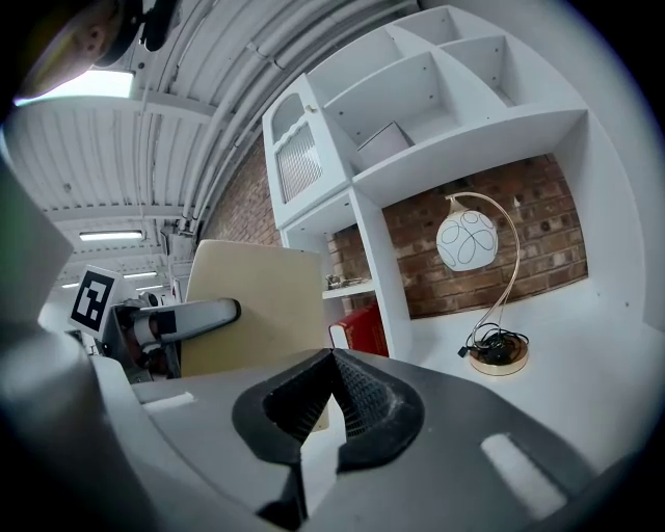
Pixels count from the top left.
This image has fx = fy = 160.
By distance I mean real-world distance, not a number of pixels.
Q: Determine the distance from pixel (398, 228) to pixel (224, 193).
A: 86.5 inches
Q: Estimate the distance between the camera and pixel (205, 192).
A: 63.1 inches
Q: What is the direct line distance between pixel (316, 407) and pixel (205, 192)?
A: 97.9 inches
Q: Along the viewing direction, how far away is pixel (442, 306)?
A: 20.1 inches
